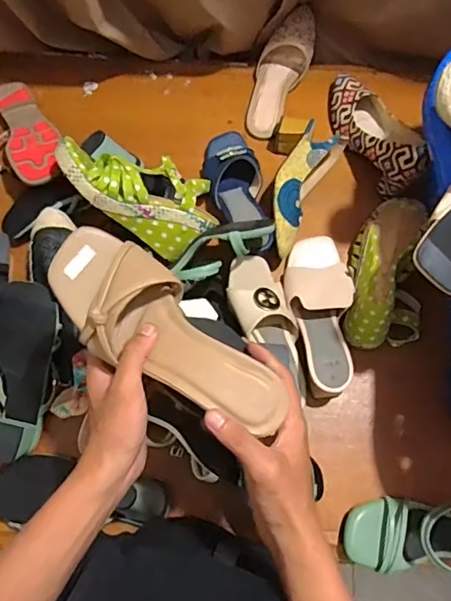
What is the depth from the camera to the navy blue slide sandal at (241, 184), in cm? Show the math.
Opposite edges: (217, 136), (263, 252)
True span across the line of sight ≈ 18.7 cm
Span in the image = √((263 - 217)² + (252 - 136)²) = 125 px
Focal length ≈ 500 px
Depth = focal length × true span / span in the image = 500 × 18.7 / 125 = 74.8 cm
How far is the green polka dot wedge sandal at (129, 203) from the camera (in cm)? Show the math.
Opposite edges: (65, 135), (198, 235)
True span across the line of sight ≈ 23.4 cm
Span in the image = √((198 - 65)² + (235 - 135)²) = 166 px
Depth = focal length × true span / span in the image = 500 × 23.4 / 166 = 70.5 cm
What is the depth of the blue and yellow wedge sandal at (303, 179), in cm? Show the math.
Opposite edges: (341, 138), (279, 257)
True span across the line of sight ≈ 20.2 cm
Span in the image = √((341 - 279)² + (257 - 138)²) = 134 px
Depth = focal length × true span / span in the image = 500 × 20.2 / 134 = 75.4 cm
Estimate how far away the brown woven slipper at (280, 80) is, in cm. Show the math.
Opposite edges: (311, 10), (248, 133)
True span across the line of sight ≈ 23.0 cm
Span in the image = √((311 - 248)² + (133 - 10)²) = 138 px
Depth = focal length × true span / span in the image = 500 × 23.0 / 138 = 83.3 cm
